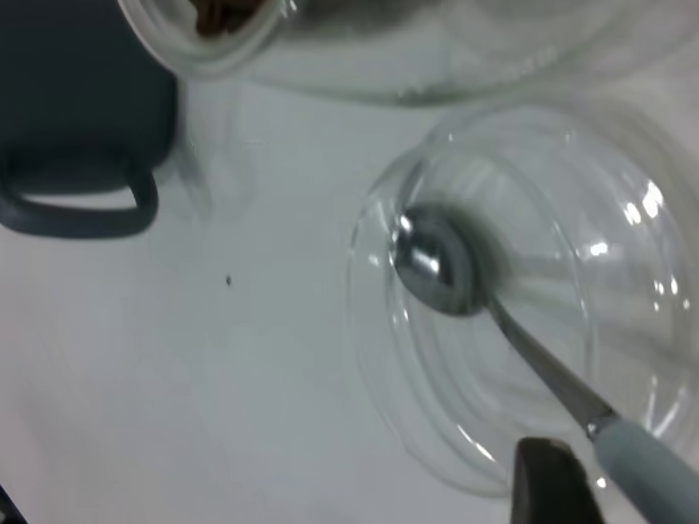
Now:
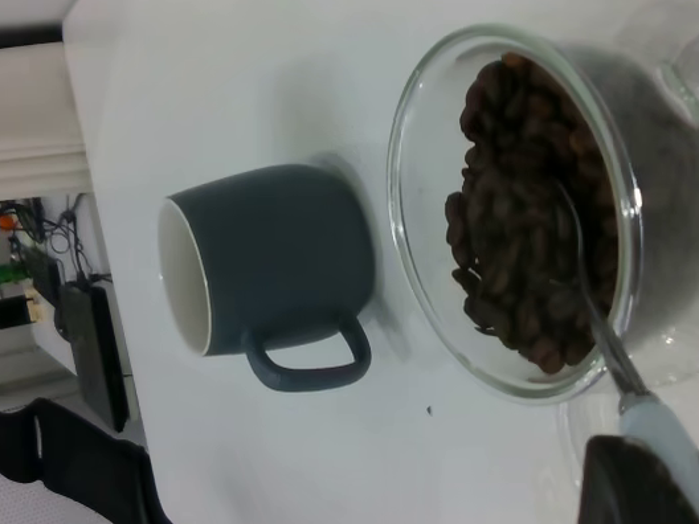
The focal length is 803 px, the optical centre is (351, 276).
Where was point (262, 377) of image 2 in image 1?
[0, 214]
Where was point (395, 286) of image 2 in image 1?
[197, 123]
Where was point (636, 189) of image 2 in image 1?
out of view
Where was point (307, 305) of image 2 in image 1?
[77, 132]
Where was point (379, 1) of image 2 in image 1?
out of view
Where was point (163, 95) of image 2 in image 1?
out of view
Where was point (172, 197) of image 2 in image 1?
out of view
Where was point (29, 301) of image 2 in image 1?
out of view
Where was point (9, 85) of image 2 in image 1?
out of view
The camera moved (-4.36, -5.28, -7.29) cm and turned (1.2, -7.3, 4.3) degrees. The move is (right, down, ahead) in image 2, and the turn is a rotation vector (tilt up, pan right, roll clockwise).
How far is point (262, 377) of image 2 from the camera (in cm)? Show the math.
Match in image 1: (0, 214)
Lens distortion: small
Without the rotation = (0, 214) rotated by (-1.2, 7.3, -4.3) degrees = (113, 255)
Shift in x = 113 - 262 = -149 px
Pixels from centre = 113 - 351 = -238 px
Depth = (focal length × move right - pixels from centre × move ahead) / shift = (803 × (-4.36) - (-238) × (-7.29)) / (-149) = (-3501.08 - 1735.02) / (-149) = -5236.1 / (-149) = 35.1 cm
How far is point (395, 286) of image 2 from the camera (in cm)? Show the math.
Match in image 1: (197, 123)
Lens distortion: small
Without the rotation = (197, 123) rotated by (-1.2, 7.3, -4.3) degrees = (291, 151)
Shift in y = 151 - 286 = -135 px
Pixels from centre = 151 - 276 = -125 px
Depth = (focal length × move down - pixels from centre × move ahead) / shift = (803 × (-5.28) - (-125) × (-7.29)) / (-135) = (-4239.84 - 911.25) / (-135) = -5151.09 / (-135) = 38.2 cm
